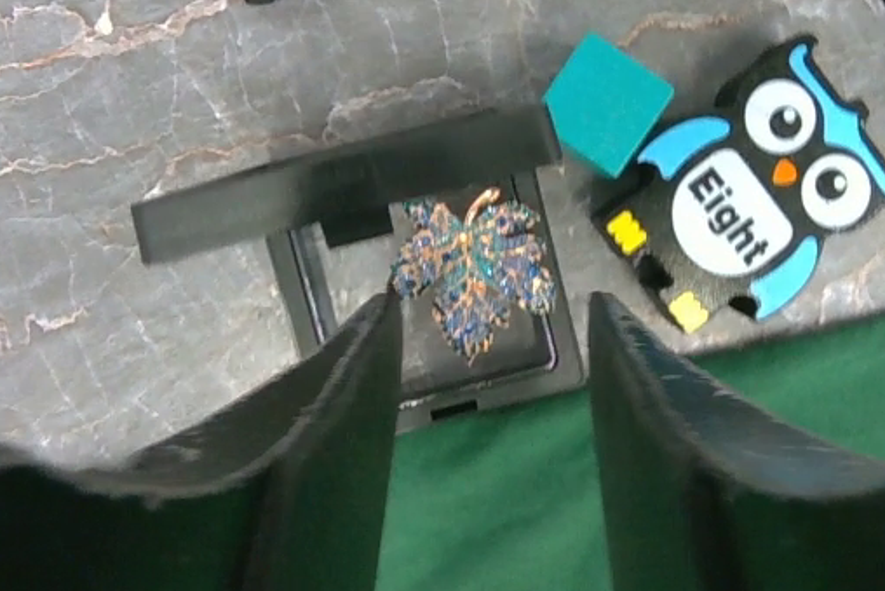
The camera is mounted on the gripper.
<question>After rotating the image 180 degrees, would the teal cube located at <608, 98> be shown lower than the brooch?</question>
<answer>yes</answer>
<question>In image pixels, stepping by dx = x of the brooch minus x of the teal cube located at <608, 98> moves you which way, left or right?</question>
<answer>left</answer>
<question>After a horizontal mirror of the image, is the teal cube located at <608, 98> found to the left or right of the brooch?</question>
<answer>left</answer>
